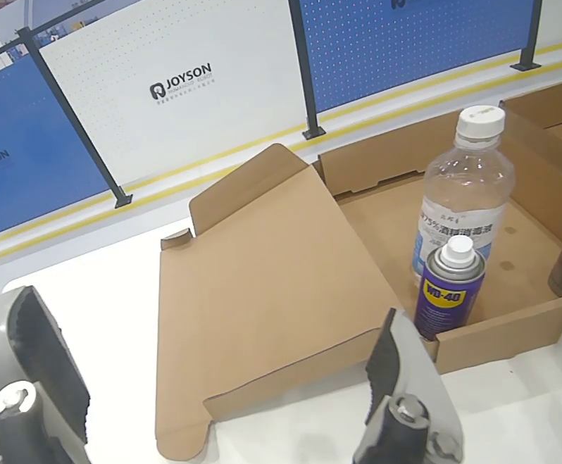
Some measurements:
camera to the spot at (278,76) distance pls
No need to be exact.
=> Roughly 2.3 metres from the viewpoint.
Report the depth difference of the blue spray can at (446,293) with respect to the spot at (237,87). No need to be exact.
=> Estimated -2.0 metres.
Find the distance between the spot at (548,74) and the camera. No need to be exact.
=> 2.6 metres or so.
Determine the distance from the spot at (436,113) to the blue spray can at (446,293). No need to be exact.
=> It comes to 2.4 metres.
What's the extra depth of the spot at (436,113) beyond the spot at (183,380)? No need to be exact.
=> 2.1 metres.
